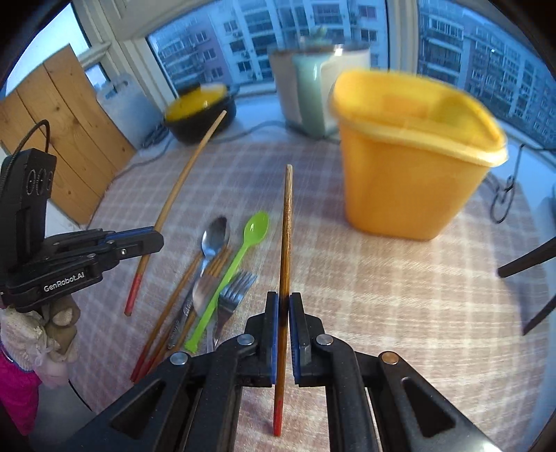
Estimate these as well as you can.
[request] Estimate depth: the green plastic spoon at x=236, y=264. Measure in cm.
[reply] 22.5 cm
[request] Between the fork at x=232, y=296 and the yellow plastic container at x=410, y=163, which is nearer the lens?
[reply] the yellow plastic container
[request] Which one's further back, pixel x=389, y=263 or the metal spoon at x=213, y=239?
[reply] the metal spoon at x=213, y=239
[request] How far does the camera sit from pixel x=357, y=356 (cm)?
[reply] 6.9 cm
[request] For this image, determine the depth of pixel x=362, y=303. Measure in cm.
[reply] 18.4 cm
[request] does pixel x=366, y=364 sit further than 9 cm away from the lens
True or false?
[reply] false
